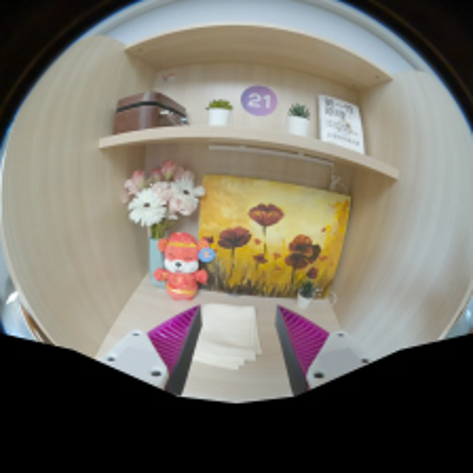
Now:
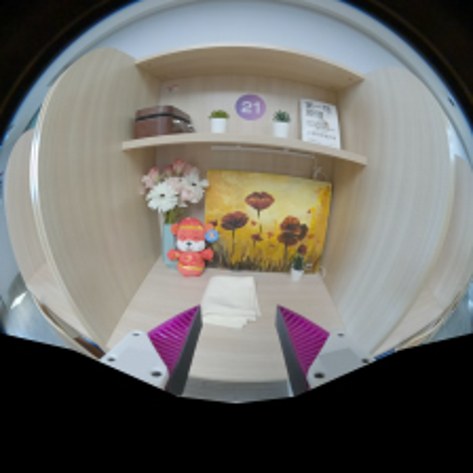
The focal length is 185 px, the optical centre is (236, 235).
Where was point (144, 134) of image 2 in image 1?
[124, 127]
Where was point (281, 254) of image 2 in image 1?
[288, 278]
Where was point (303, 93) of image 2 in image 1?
[321, 89]
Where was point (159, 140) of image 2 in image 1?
[142, 135]
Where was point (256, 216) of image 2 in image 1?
[261, 233]
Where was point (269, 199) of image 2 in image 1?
[277, 213]
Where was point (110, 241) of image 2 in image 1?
[84, 261]
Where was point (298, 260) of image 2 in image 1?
[307, 286]
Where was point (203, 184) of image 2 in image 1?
[198, 192]
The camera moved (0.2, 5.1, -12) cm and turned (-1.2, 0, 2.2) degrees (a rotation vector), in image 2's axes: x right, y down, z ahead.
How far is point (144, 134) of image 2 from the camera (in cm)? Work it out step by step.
Same point in image 1: (124, 127)
Lens distortion: too large to triangulate
Depth by eye ≈ 41.1 cm
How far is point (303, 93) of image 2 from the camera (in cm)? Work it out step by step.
Same point in image 1: (321, 89)
Lens distortion: too large to triangulate
Depth by eye ≈ 52.2 cm
